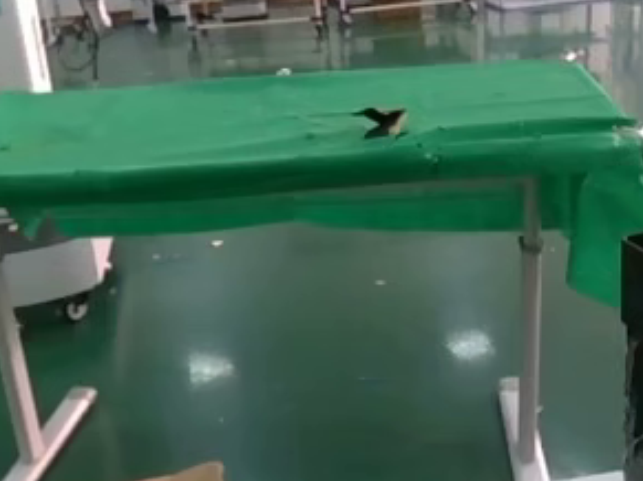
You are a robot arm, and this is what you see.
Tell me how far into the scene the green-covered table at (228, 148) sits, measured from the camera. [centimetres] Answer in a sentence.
From where the picture was taken, the green-covered table at (228, 148) is about 123.2 cm away.
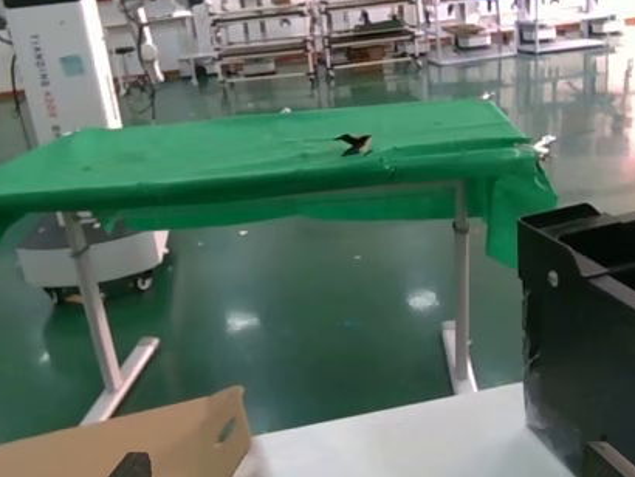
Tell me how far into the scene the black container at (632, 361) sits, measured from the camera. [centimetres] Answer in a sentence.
From where the picture was taken, the black container at (632, 361) is about 32.3 cm away.
